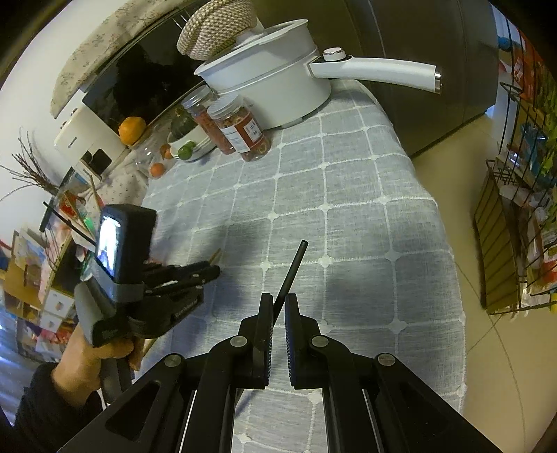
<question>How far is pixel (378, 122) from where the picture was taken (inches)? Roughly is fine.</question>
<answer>Depth: 11in.</answer>
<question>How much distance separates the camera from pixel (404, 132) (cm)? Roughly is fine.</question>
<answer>That's 48cm.</answer>
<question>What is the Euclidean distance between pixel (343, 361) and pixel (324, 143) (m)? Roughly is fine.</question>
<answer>Roughly 0.31m.</answer>
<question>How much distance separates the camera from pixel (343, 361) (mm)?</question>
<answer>Approximately 65mm.</answer>
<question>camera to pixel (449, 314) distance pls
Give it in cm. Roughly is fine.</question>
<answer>14cm.</answer>
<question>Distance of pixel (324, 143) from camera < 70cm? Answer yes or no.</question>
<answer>yes</answer>
